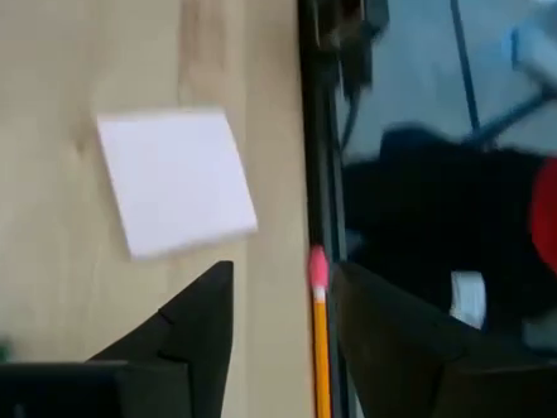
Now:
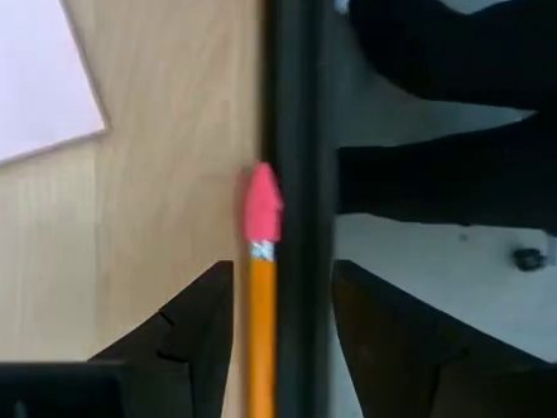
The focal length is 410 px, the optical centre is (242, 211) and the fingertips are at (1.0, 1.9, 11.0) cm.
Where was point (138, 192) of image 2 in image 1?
[265, 269]
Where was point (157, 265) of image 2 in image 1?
[274, 310]
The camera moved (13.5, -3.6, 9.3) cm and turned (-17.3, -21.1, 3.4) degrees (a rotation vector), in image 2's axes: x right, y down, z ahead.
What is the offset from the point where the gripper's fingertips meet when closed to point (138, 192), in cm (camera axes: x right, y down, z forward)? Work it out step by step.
Match in image 1: (265, 269)
Lens distortion: small
Corrected for the turn = (265, 269) rotated by (17.3, 21.1, -3.4) degrees = (429, 136)
Disparity in x = 429 - 138 = 291 px
Pixels from centre = 429 - 242 = 187 px
Depth = (focal length * move right - pixels from centre * move ahead) / disparity = (410 * 13.5 - 187 * 9.3) / 291 = (5535 - 1739.1) / 291 = 3795.9 / 291 = 13.0 cm
Right of the camera = (x - centre x) * depth / focal length = (138 - 242) * 13.0 / 410 = -3.3 cm
Down from the camera = (y - centre y) * depth / focal length = (192 - 211) * 13.0 / 410 = -0.6 cm
From the fingertips = (right, down, depth) - fingertips = (-3.3, -0.6, 13.0) - (1.0, 1.9, 11.0) = (-4.3, -2.5, 2.0) cm
Between the fingers? no
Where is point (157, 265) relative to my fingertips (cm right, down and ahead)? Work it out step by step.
Match in image 1: (274, 310)
Lens distortion: small
Corrected for the turn = (274, 310) rotated by (17.3, 21.1, -3.4) degrees = (439, 180)
Disparity in x = 439 - 157 = 282 px
Pixels from centre = 439 - 242 = 197 px
Depth = (focal length * move right - pixels from centre * move ahead) / disparity = (410 * 13.5 - 197 * 9.3) / 282 = (5535 - 1832.1) / 282 = 3702.9 / 282 = 13.1 cm
Right of the camera = (x - centre x) * depth / focal length = (157 - 242) * 13.1 / 410 = -2.7 cm
Down from the camera = (y - centre y) * depth / focal length = (265 - 211) * 13.1 / 410 = 1.7 cm
From the fingertips = (right, down, depth) - fingertips = (-2.7, 1.7, 13.1) - (1.0, 1.9, 11.0) = (-3.7, -0.2, 2.1) cm
Between the fingers? no
